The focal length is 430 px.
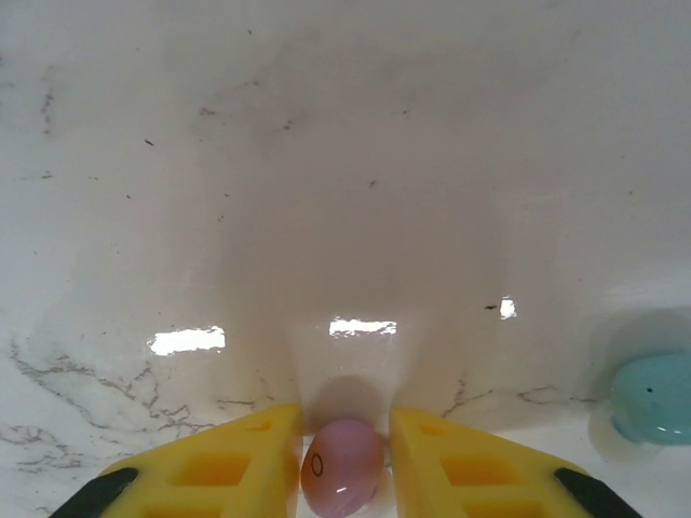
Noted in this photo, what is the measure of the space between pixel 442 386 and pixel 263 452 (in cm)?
3.7

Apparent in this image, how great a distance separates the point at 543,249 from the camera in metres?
0.071

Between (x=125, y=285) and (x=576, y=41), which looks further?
(x=125, y=285)

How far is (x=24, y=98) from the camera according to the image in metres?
0.063

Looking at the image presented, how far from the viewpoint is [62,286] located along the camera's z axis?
0.079 meters

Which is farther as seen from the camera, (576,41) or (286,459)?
(286,459)

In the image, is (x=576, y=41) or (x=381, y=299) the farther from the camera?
(x=381, y=299)

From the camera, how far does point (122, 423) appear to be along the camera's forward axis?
96 mm

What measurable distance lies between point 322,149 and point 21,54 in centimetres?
4.5

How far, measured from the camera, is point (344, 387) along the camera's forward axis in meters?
0.088

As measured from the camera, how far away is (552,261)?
0.235 ft

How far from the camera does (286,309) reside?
0.259ft

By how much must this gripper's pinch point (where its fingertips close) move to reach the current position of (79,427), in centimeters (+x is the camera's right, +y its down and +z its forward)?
(-6.2, 0.3, 0.5)

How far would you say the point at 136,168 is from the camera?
68 mm

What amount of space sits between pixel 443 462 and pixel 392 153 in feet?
0.163

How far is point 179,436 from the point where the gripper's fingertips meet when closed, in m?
0.039

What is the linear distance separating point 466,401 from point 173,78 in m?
0.079

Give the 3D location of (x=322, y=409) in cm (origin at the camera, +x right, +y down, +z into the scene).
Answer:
(-0.5, 3.1, 9.1)

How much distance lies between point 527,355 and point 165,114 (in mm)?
76

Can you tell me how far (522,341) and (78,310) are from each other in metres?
0.085

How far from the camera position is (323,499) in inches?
3.29

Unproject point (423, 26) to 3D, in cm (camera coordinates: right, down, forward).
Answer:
(1.0, -3.1, 5.6)

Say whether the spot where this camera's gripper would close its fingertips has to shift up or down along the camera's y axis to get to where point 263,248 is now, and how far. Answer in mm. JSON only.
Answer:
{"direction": "up", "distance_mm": 38}

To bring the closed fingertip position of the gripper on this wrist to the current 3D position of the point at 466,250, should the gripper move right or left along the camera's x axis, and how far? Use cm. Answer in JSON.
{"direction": "right", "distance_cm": 2.0}

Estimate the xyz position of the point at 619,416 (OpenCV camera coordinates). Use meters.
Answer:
(0.050, 0.028, 0.077)
